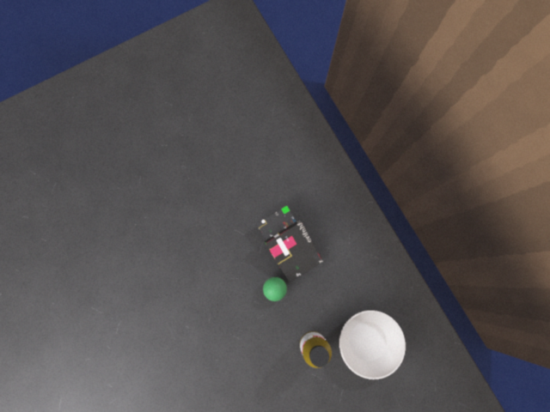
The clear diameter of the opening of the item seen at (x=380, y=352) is 109 mm.
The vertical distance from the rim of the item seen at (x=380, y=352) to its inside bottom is 34 mm.
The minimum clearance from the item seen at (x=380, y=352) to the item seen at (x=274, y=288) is 115 mm.
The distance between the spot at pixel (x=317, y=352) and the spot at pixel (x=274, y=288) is 135 mm.
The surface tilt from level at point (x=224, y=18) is 0 degrees.
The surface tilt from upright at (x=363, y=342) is 90 degrees.
